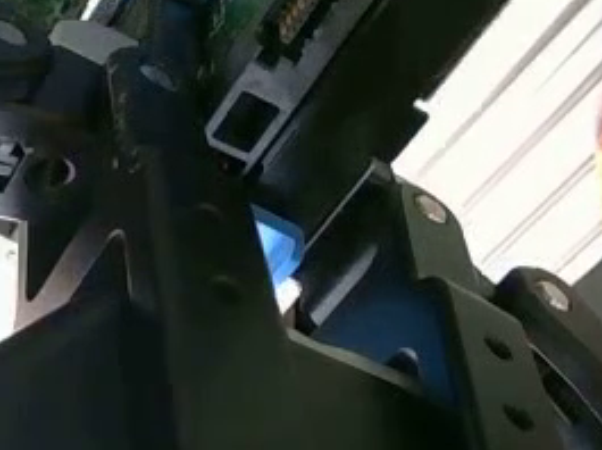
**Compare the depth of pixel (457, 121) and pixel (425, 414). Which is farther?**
pixel (457, 121)

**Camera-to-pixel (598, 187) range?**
approximately 57.8 centimeters

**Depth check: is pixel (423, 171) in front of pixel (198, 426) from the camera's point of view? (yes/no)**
no

